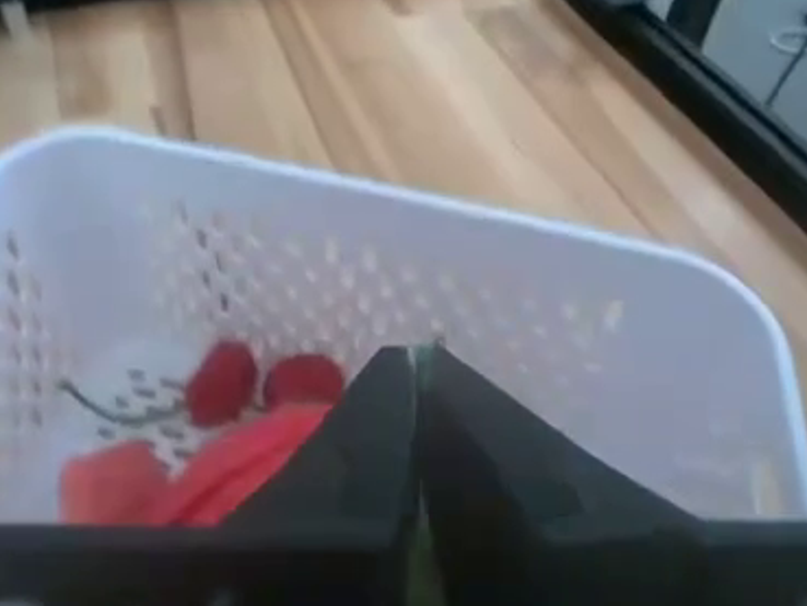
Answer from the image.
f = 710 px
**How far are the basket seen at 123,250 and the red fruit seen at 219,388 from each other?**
2 in

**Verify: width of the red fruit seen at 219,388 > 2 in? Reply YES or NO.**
NO

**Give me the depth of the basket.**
9 in

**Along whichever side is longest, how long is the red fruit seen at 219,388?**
1 in

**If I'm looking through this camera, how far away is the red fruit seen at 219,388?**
9 in

